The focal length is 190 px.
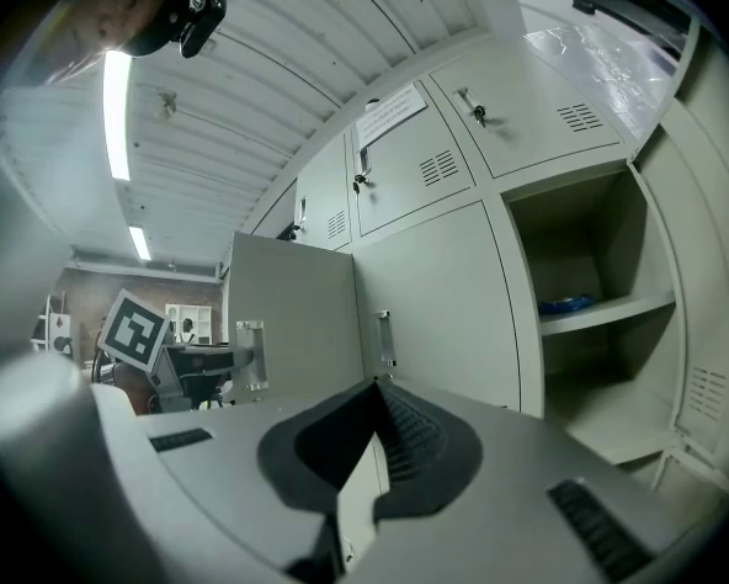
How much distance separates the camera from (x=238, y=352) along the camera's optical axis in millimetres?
224

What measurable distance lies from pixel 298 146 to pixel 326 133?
0.410 metres

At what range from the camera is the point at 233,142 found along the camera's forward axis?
1.325 meters

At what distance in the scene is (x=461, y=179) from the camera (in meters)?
0.276

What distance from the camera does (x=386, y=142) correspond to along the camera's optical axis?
398 mm

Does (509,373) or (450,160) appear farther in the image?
(450,160)

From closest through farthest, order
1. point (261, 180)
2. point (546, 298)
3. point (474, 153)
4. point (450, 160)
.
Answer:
1. point (474, 153)
2. point (450, 160)
3. point (546, 298)
4. point (261, 180)

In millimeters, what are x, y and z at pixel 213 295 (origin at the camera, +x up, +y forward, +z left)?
(-85, 3814, 3588)

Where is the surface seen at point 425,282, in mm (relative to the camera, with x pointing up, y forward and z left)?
(16, 313, -105)

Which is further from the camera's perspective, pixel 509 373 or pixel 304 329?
pixel 304 329

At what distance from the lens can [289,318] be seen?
0.974ft

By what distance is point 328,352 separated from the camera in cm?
34.0

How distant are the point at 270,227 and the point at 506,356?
9.862ft

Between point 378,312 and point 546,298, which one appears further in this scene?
point 546,298

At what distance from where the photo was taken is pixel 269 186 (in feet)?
6.825

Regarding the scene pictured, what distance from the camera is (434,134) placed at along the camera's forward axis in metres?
0.312

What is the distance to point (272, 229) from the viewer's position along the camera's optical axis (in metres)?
2.599

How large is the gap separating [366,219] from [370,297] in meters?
0.182

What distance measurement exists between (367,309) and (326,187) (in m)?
0.417

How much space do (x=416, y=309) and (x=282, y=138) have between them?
2105 mm

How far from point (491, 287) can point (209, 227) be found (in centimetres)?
378.9

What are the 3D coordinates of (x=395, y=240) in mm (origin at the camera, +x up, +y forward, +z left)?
(102, 360, -62)

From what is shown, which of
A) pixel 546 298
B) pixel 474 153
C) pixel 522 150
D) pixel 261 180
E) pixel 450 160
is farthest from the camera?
pixel 261 180
